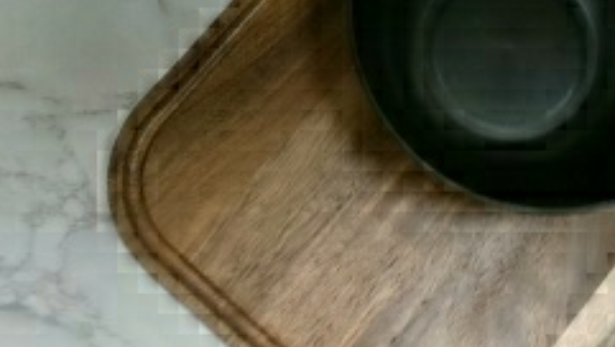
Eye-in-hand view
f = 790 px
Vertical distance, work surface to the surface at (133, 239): 17 millimeters.
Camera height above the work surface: 393 millimeters.
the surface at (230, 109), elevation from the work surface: 16 millimeters.
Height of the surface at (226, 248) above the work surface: 16 millimeters.
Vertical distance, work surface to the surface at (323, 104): 15 millimeters.
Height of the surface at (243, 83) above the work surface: 16 millimeters.
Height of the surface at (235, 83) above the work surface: 16 millimeters.
